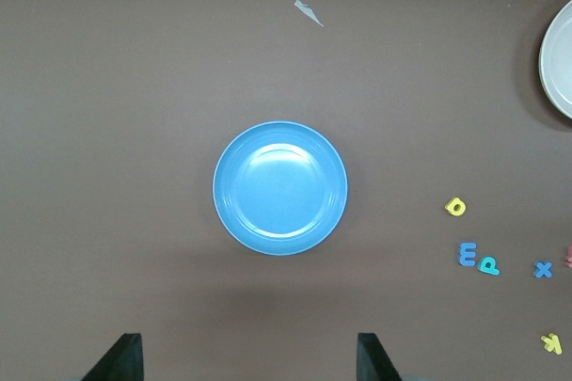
I need to move sideways to line up with the blue plate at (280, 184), and the move is 20 mm to the right.
For the fingertips to be even with the blue plate, the arm must advance 397 mm.
For pointing at the blue plate, the required shift in the wrist image is up.
